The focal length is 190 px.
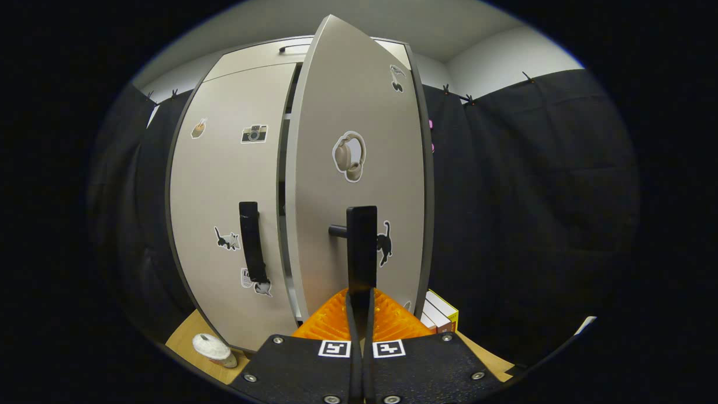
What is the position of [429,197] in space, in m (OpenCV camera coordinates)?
(0.128, -0.010, 0.321)

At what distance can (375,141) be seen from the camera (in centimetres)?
21.2

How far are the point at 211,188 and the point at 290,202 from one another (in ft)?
0.81

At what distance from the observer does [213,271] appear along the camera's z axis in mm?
255

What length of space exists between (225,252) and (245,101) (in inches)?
12.93

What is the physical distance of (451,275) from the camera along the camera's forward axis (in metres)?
0.90

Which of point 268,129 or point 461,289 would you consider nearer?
point 268,129

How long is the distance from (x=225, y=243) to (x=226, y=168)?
15.0cm

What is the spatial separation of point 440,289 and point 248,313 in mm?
982

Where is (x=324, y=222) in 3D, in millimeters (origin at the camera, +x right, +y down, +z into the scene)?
(-29, 19, 152)

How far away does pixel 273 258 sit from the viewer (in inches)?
11.31

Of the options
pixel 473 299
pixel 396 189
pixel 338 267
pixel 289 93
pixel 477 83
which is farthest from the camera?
pixel 477 83

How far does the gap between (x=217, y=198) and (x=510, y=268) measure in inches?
47.45

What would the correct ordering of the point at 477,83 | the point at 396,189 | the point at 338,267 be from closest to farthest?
1. the point at 338,267
2. the point at 396,189
3. the point at 477,83

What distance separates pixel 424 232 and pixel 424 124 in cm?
23.8

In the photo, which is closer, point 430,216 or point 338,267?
point 338,267

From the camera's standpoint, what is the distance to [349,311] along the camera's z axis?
3.92 inches

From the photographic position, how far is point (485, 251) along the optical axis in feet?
2.84

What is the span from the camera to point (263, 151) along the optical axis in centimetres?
27.6

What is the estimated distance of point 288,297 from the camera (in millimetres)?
298

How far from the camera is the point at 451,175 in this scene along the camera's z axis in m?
0.91

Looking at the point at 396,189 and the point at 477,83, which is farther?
the point at 477,83

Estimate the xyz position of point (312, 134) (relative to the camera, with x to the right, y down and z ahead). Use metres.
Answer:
(-0.039, -0.064, 0.142)
